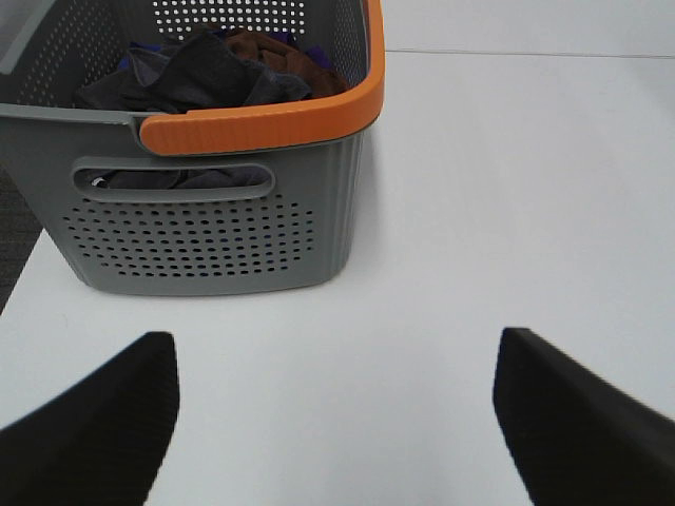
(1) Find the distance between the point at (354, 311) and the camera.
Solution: Roughly 0.429 metres.
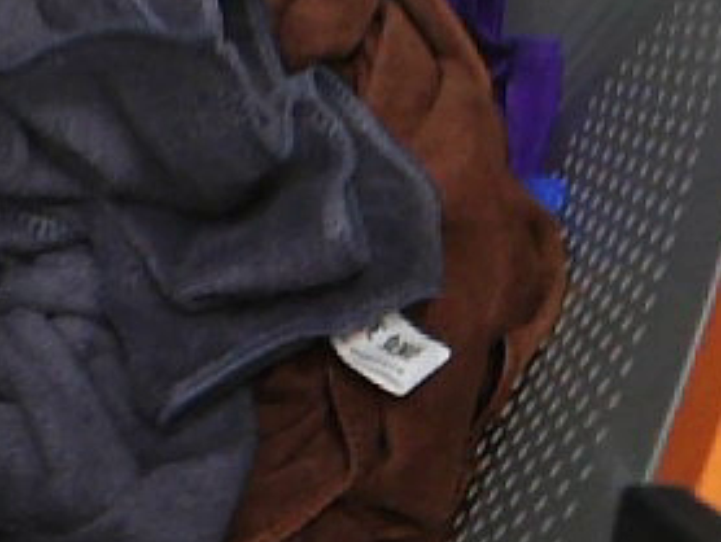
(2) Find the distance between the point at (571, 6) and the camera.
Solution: Roughly 0.496 metres.
